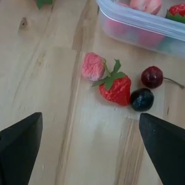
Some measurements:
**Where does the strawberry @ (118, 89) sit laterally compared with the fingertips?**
Right by 2.9 centimeters

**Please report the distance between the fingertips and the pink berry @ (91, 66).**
7.9 centimeters

